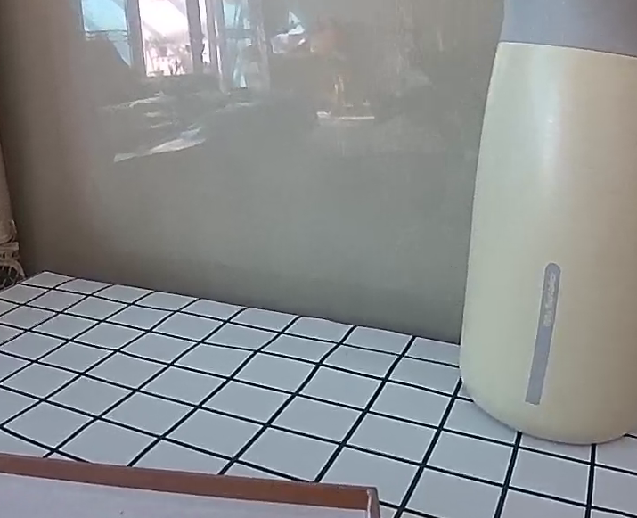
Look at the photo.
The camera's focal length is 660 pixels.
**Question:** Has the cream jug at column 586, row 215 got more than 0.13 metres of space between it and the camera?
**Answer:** Yes

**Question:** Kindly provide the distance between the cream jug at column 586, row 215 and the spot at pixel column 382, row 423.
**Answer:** distance from the cream jug at column 586, row 215 to the spot at pixel column 382, row 423 is roughly 0.167 metres

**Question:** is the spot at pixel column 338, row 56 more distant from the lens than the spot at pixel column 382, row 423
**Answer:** Yes

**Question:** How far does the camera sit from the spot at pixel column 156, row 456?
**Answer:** The z-distance from the camera to the spot at pixel column 156, row 456 is 0.343 metres.

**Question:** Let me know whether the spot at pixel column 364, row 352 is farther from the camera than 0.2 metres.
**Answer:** Yes

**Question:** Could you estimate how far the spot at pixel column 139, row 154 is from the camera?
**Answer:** The distance from the camera to the spot at pixel column 139, row 154 is 0.597 metres.

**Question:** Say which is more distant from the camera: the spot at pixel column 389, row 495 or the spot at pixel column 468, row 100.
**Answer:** Comparing the spot at pixel column 468, row 100 and the spot at pixel column 389, row 495, the more distant object is the spot at pixel column 468, row 100.

